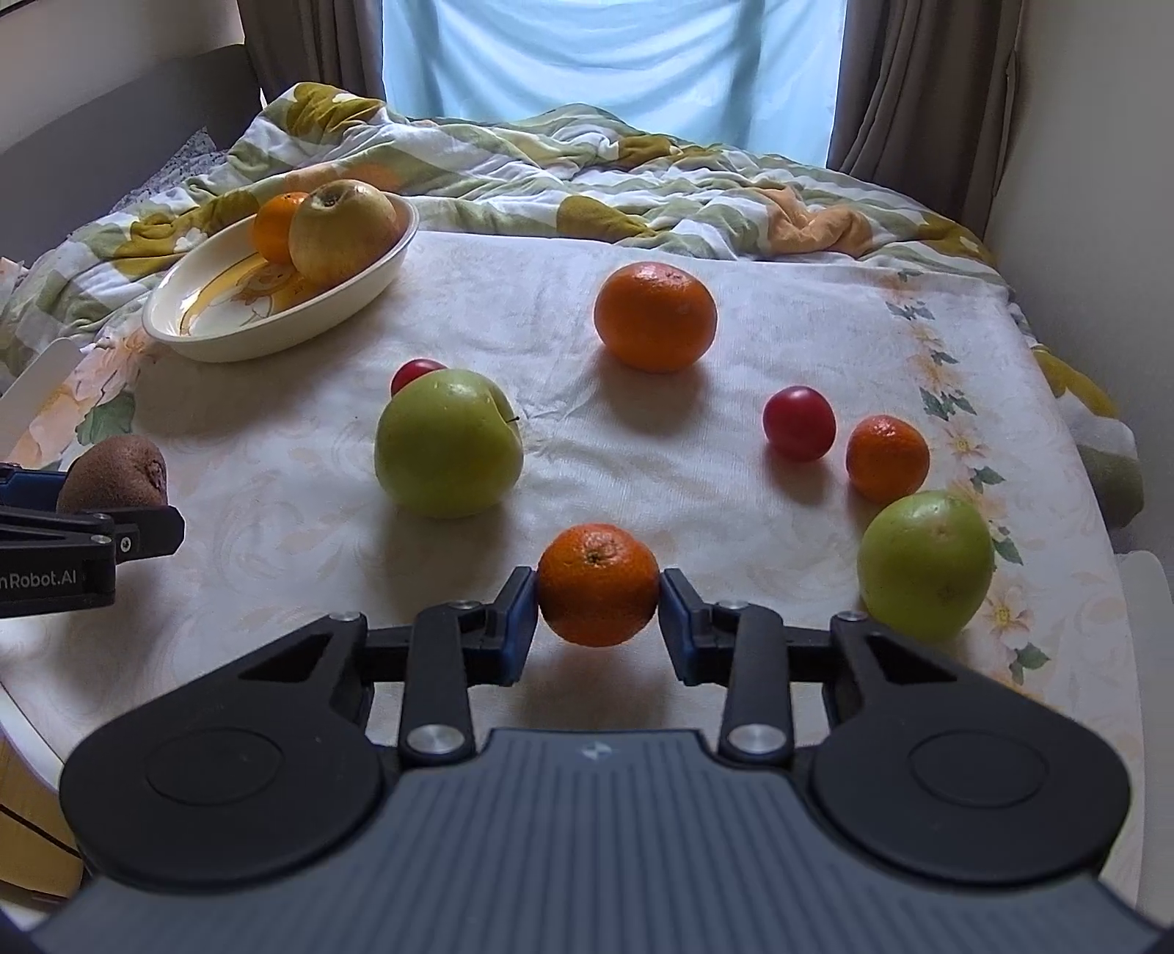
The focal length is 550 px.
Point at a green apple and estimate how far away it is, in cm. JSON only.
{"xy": [447, 444], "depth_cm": 16.9}
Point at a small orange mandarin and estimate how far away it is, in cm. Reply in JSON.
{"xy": [599, 595], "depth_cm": 12.2}
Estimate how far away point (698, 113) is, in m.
1.26
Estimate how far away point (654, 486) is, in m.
0.21
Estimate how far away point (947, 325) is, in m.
0.30
